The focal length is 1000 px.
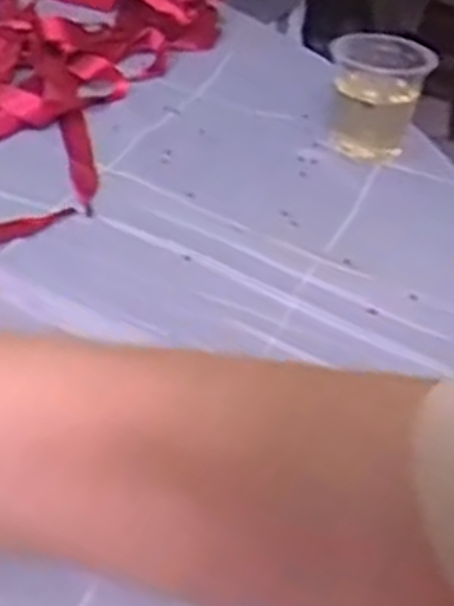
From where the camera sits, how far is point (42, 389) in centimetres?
27.4

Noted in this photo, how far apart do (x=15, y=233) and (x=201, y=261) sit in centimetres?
11.3

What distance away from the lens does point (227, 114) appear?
78.1cm

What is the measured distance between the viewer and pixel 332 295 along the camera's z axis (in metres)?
0.58

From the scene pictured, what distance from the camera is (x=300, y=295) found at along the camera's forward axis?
0.58 meters

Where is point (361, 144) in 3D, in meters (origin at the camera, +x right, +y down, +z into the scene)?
(0.099, -0.119, 0.754)

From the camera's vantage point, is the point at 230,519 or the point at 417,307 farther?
the point at 417,307

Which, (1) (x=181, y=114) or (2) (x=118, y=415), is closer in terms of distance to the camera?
(2) (x=118, y=415)

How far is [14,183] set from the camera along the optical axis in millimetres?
653

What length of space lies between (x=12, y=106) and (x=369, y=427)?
0.51 m

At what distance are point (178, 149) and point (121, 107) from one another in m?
0.07

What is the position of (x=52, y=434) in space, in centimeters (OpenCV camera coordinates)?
(-4.8, 3.6, 27.3)

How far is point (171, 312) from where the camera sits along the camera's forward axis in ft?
1.82

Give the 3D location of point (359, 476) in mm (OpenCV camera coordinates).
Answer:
(34, 45, 263)

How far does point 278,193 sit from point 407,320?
145 millimetres

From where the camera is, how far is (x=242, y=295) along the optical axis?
572 mm

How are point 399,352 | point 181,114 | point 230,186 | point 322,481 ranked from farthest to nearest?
point 181,114, point 230,186, point 399,352, point 322,481

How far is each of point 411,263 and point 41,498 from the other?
39.2 centimetres

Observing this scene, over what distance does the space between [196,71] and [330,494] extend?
626 mm

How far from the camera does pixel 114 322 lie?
1.783ft

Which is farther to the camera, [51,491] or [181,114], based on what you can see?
[181,114]

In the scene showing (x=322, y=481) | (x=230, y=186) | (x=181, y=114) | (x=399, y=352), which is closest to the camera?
(x=322, y=481)

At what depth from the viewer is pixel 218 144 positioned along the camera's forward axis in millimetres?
741
